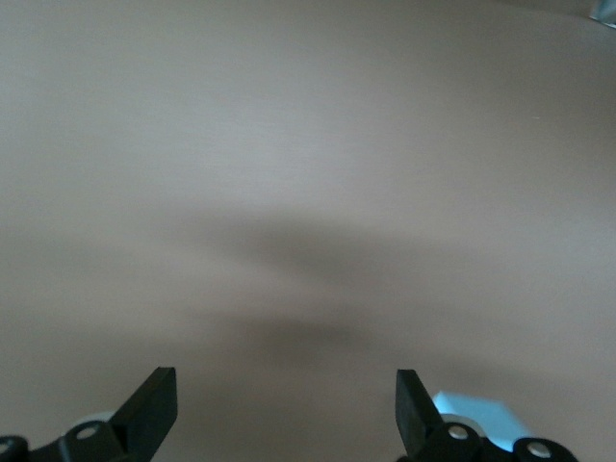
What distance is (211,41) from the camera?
11.04 inches

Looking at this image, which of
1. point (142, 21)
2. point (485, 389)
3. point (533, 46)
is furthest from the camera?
point (485, 389)

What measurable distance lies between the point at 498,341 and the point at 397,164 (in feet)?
0.60

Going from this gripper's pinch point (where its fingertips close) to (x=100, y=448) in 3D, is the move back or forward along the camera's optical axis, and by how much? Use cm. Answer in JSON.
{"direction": "back", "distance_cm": 6.8}

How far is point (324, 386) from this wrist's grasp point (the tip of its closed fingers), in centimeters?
17.5

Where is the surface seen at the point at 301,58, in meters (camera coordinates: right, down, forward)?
(-0.007, -0.136, 0.286)

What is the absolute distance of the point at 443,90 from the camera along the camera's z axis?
29.6 cm

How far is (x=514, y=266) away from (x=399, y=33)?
21.5 centimetres

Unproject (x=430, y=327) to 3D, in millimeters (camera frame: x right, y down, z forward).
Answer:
(104, 80, 322)

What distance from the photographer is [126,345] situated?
0.31m

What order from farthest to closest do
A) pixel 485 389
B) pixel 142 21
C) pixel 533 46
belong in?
1. pixel 485 389
2. pixel 533 46
3. pixel 142 21

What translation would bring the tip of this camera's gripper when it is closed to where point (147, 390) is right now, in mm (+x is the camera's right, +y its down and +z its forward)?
(-46, -8, -36)

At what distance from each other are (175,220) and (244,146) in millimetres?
81

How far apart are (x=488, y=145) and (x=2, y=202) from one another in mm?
389

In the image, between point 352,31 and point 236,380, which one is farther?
point 236,380

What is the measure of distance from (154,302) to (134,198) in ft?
0.28

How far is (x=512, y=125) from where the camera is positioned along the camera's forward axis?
0.30 metres

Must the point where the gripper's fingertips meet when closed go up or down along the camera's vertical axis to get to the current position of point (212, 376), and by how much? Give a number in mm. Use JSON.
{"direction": "down", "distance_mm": 58}

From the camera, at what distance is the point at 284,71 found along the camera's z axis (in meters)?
0.29

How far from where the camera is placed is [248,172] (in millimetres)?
295

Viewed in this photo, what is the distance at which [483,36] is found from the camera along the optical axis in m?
0.29

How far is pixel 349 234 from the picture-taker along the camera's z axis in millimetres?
307

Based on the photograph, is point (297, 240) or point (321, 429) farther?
point (321, 429)

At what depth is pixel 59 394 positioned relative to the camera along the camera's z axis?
1.018ft

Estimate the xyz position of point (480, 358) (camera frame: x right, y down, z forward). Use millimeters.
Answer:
(151, 110, 330)

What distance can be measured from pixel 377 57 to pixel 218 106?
0.13 metres

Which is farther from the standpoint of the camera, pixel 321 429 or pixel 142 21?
pixel 321 429
